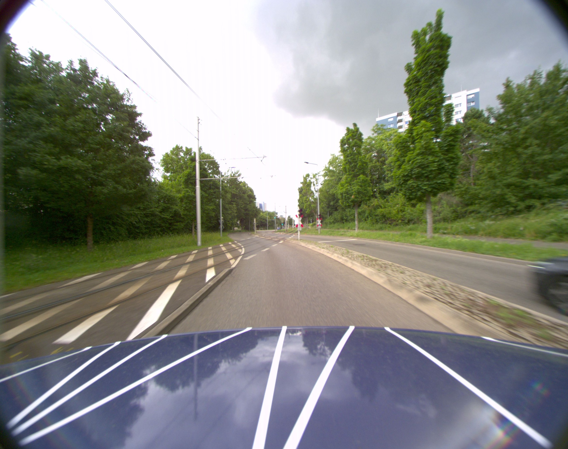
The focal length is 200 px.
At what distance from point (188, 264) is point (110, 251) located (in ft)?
23.6

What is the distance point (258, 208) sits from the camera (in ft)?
239

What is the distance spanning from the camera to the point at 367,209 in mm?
27515

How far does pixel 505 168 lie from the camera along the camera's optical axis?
1508 centimetres

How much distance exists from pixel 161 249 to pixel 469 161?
4254cm

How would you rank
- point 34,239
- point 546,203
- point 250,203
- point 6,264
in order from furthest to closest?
point 250,203 → point 34,239 → point 546,203 → point 6,264

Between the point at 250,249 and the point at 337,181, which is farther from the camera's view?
the point at 337,181

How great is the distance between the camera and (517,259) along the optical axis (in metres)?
6.58

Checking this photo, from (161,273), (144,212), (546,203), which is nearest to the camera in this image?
(161,273)

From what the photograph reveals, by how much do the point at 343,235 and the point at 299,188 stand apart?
24660mm

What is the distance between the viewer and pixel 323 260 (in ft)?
28.3

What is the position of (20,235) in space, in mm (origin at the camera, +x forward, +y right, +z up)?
(12688, -16824, -546)

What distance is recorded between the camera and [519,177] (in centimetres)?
1370

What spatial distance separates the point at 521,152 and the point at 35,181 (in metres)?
24.6

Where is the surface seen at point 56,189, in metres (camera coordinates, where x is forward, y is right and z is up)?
(8.81, -10.09, 1.66)

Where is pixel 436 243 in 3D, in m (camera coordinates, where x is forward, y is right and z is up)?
(10.48, 7.97, -0.86)

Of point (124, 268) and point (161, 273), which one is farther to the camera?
point (124, 268)

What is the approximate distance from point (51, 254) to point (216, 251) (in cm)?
809

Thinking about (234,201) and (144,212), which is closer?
(144,212)

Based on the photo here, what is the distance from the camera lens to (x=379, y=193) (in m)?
28.7

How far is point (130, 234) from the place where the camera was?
19.5m

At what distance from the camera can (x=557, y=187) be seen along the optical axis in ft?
44.2

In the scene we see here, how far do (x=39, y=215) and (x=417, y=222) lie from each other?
31734 mm
